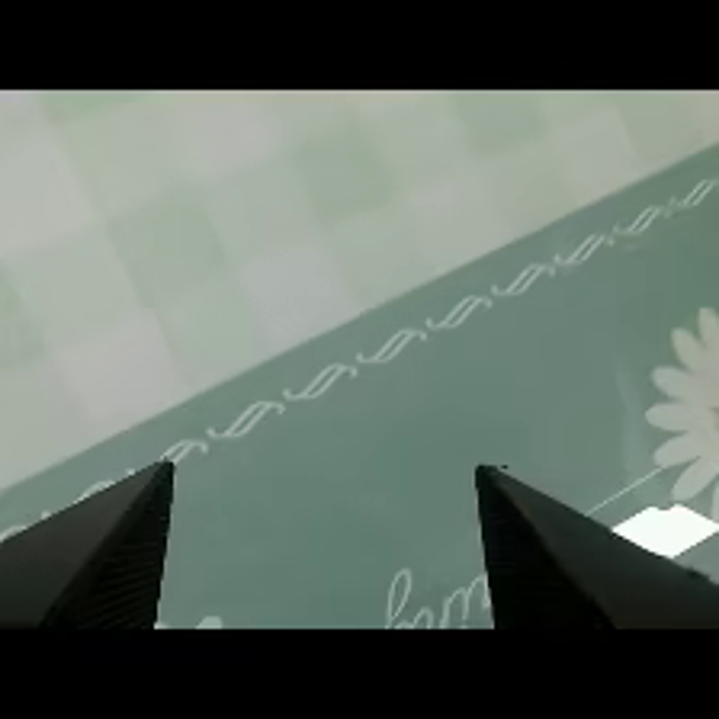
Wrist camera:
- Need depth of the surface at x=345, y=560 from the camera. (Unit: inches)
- The surface at x=345, y=560 sits 12.6 in from the camera.
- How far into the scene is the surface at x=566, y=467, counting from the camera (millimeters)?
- The estimated depth of the surface at x=566, y=467 from the camera is 351 mm.
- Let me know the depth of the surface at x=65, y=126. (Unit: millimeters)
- In this image, the depth of the surface at x=65, y=126 is roughly 284 mm.
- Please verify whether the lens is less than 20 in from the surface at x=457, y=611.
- yep
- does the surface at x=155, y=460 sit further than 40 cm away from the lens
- nope
